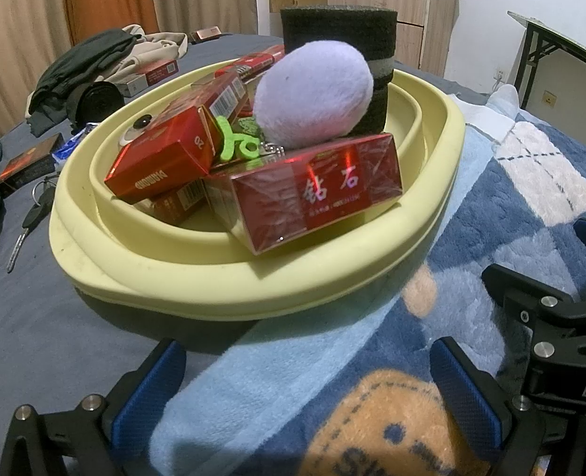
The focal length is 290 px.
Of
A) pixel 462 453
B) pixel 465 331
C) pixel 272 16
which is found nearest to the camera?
pixel 462 453

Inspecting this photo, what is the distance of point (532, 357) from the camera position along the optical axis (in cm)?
6.5

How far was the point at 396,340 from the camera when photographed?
0.102 m

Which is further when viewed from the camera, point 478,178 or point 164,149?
point 478,178

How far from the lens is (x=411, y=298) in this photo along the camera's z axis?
0.114m

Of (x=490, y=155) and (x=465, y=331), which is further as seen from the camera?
(x=490, y=155)

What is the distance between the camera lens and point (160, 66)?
1.102 ft

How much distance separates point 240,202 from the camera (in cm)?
7.9

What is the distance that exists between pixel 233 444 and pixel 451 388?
0.078 meters

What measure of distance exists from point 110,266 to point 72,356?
6.6cm

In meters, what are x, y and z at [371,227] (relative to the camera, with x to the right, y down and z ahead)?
(0.026, -0.004, 0.094)

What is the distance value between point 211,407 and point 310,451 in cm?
3.8

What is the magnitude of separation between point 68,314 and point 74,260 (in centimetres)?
5.0

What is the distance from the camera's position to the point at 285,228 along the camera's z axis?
0.275 ft

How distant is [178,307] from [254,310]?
26mm

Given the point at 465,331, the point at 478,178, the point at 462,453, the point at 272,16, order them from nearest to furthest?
the point at 462,453 < the point at 465,331 < the point at 478,178 < the point at 272,16

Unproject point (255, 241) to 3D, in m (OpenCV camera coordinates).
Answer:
(-0.011, 0.001, 0.082)

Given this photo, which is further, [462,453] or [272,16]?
[272,16]

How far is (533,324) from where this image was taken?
3.03 inches

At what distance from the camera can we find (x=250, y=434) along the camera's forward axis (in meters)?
0.081

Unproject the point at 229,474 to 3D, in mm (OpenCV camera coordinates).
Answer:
(-23, 79, 71)

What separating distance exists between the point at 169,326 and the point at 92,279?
41 millimetres

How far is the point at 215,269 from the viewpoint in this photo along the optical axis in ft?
0.290
